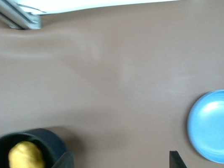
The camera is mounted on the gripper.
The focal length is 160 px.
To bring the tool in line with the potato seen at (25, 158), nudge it left.
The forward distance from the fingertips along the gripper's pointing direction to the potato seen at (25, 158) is one hundred ninety-nine millimetres.
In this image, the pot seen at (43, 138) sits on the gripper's left.
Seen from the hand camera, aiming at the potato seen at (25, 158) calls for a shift down.
